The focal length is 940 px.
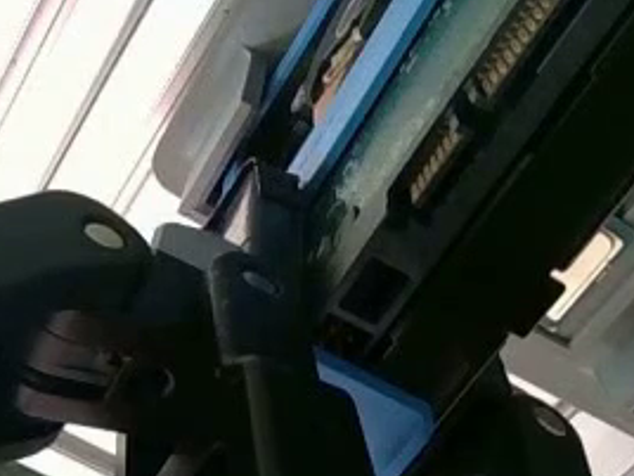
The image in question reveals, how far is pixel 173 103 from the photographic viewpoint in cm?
26.4

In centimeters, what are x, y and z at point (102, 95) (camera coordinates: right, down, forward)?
(-6.0, -3.9, 26.4)

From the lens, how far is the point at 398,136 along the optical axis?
0.392 ft

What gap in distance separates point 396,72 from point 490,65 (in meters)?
0.027

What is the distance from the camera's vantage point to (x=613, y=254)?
26.3 cm

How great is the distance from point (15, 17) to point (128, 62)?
32 mm

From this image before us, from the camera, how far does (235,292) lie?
4.25 inches

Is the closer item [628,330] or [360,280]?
[360,280]

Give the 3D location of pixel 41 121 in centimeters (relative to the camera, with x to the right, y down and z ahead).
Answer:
(-7.8, -3.3, 26.8)

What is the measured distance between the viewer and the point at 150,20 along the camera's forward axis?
0.835 ft

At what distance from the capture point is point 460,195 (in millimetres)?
108

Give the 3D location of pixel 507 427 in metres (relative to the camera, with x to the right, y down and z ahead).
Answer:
(0.023, 0.023, 0.114)

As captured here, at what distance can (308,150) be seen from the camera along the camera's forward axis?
0.151 metres

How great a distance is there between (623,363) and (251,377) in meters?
0.213

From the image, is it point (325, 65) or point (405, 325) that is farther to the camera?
point (325, 65)

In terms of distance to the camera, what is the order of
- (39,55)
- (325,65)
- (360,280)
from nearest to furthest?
(360,280) → (325,65) → (39,55)

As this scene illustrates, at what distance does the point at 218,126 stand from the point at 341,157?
111 mm

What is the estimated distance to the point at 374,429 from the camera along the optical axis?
11.7 centimetres

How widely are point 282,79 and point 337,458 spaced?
0.145 meters

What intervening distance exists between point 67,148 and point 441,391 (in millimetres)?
184

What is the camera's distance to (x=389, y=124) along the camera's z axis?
12.5 cm

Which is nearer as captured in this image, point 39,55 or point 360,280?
point 360,280

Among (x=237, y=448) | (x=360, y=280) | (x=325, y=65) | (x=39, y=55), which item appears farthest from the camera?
(x=39, y=55)
